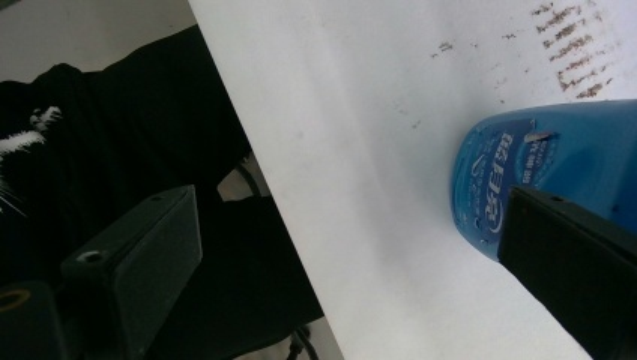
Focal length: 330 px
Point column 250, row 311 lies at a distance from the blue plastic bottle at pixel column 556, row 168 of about 35.1cm.
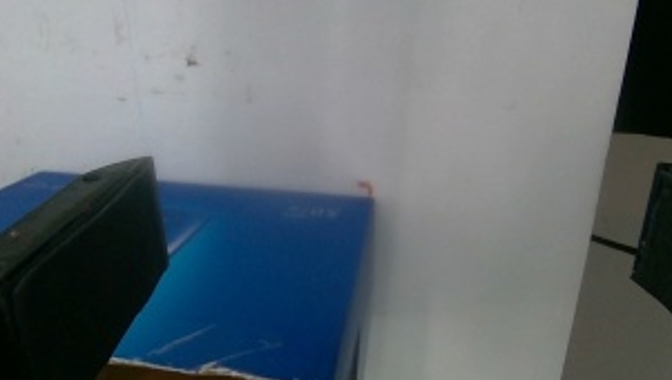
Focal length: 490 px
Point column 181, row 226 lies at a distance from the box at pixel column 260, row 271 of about 6.6cm.
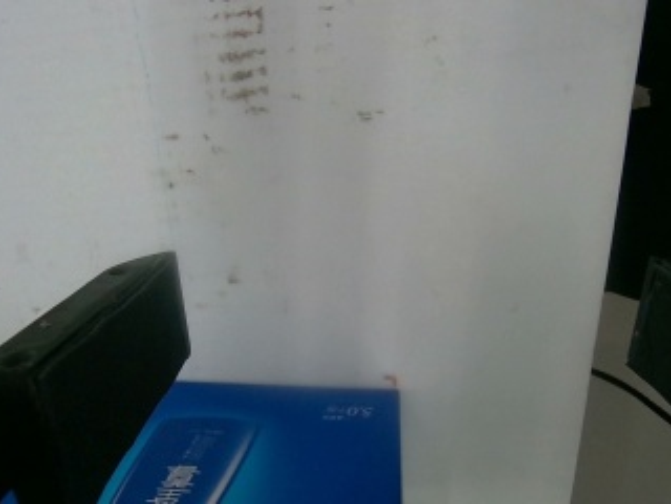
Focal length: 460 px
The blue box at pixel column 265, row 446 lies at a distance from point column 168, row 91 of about 22.9cm.
